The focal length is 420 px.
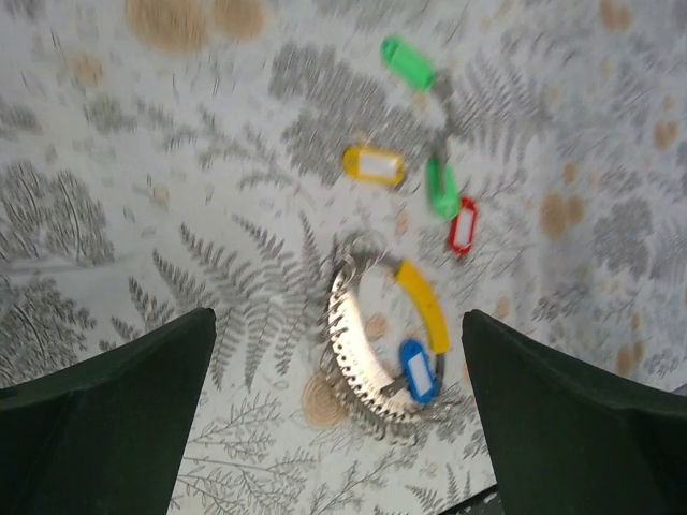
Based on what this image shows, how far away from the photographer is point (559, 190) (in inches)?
16.32

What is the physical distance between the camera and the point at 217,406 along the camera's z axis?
229mm

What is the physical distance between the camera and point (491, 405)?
12.2 cm

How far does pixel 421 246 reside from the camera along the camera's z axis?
312mm

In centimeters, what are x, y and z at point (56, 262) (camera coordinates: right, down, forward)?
(-13.3, 0.0, 18.9)

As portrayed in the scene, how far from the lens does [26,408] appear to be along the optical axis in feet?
0.205

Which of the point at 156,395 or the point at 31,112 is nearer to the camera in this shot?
the point at 156,395

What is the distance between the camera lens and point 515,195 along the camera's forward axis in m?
0.375

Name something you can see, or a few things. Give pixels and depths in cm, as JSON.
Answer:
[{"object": "red tag", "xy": [463, 225], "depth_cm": 33.3}, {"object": "yellow tag", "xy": [373, 165], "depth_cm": 28.3}, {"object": "blue-tagged key", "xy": [418, 370], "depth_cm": 30.5}]

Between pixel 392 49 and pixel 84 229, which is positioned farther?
pixel 392 49

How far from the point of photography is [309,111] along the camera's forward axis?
0.856ft

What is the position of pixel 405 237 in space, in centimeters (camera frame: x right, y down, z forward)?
(4.3, -1.8, 30.3)

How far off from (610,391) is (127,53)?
240 mm

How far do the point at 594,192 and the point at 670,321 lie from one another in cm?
25.4

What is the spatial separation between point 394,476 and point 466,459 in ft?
0.250

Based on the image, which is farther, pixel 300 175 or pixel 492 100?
pixel 492 100

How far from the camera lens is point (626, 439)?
0.208ft

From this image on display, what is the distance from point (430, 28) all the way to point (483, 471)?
362mm
